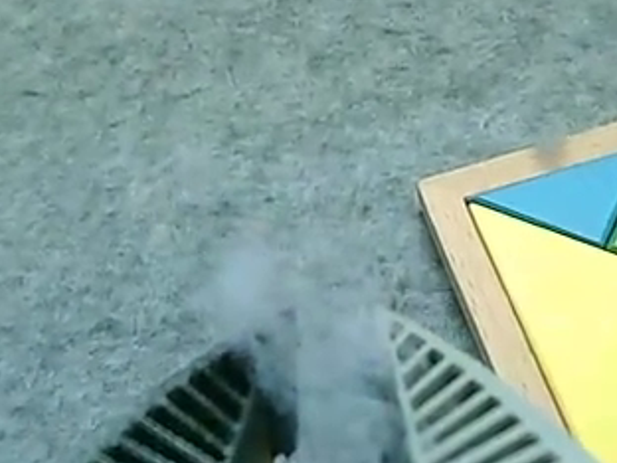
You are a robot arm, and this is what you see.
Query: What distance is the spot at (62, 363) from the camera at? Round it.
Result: 0.22 metres
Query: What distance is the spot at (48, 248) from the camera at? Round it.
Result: 0.24 metres
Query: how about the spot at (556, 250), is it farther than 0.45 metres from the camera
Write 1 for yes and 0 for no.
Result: 0
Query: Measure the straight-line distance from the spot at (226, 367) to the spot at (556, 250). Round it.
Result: 0.11 metres
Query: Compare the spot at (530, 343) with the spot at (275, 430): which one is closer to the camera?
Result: The spot at (275, 430)
